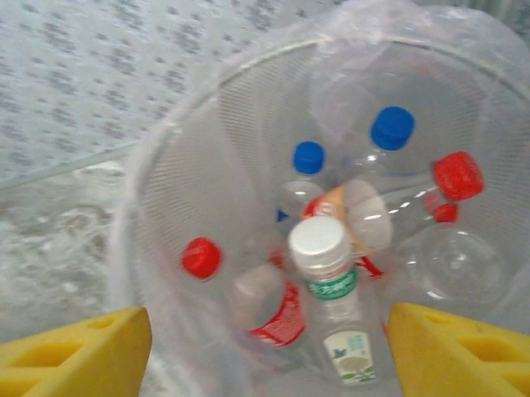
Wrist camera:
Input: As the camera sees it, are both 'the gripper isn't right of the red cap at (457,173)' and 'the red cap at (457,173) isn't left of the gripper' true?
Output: yes
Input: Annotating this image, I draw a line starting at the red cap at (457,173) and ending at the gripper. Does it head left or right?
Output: left
